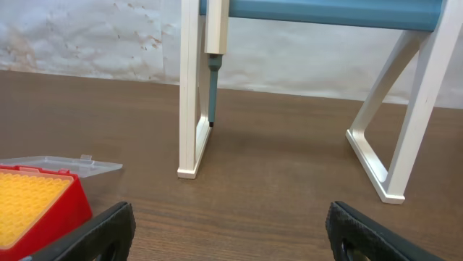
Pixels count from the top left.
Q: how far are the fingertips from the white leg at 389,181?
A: 293 mm.
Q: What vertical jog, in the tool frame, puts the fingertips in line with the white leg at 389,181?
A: Down by 127 mm.
